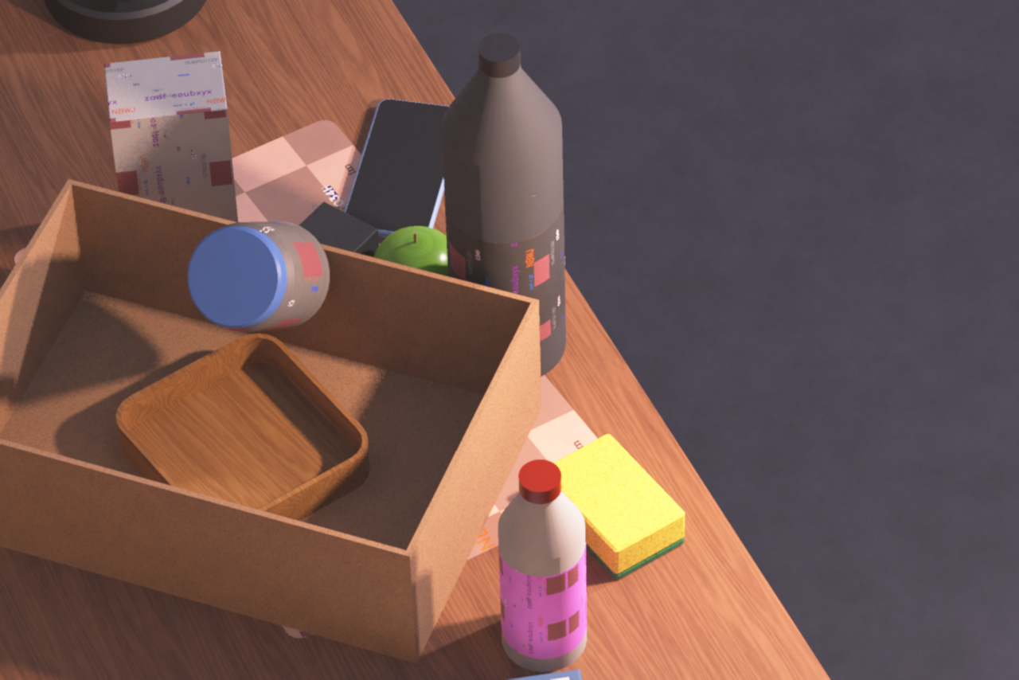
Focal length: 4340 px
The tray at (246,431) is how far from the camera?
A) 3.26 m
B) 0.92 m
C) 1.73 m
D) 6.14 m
A
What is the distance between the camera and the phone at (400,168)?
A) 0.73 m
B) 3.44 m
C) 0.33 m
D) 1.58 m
B
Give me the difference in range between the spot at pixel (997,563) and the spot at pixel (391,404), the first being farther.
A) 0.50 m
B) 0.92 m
B
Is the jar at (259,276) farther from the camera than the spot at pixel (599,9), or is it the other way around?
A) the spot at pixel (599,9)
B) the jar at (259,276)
A
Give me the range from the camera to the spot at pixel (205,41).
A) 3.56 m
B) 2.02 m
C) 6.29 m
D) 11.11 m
A
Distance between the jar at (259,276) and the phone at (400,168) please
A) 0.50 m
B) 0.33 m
B
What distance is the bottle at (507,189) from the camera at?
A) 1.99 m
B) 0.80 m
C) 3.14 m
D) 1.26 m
C
